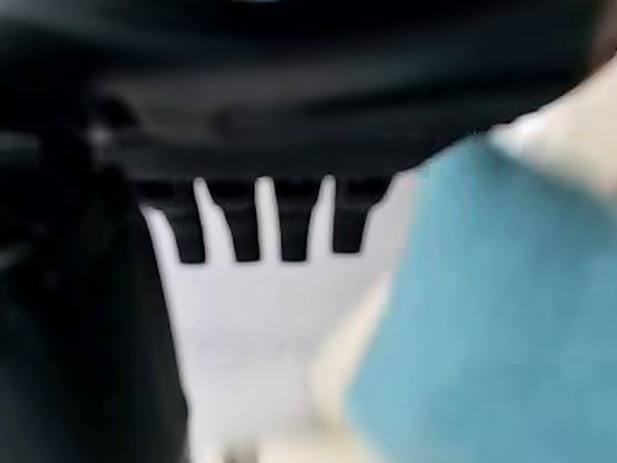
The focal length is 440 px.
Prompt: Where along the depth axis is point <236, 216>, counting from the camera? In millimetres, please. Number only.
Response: 121

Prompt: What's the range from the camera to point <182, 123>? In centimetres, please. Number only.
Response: 6.1

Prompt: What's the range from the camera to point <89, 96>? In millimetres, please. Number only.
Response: 55

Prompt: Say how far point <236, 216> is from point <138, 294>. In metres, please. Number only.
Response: 0.057

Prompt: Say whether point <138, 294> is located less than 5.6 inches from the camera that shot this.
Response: Yes

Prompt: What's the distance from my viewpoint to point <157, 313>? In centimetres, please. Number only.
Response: 7.3

